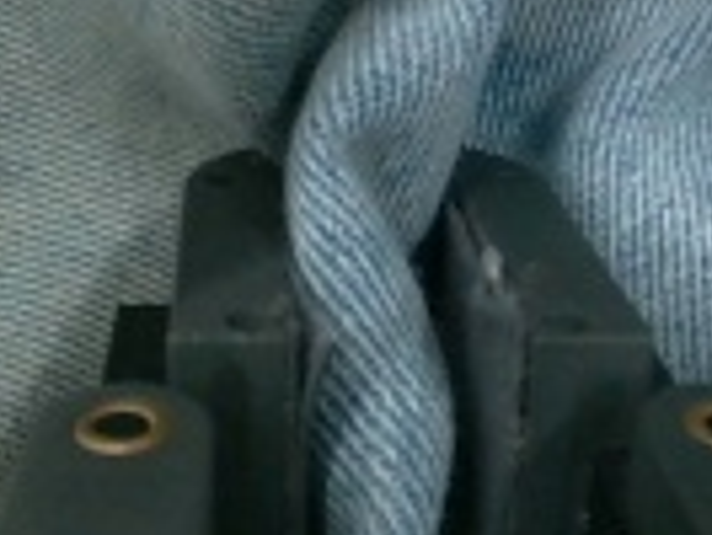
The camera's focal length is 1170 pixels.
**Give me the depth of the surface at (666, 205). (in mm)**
96 mm

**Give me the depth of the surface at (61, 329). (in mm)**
103 mm

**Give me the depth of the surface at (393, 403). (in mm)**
82 mm

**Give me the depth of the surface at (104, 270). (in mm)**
102 mm

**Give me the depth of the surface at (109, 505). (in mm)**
64 mm

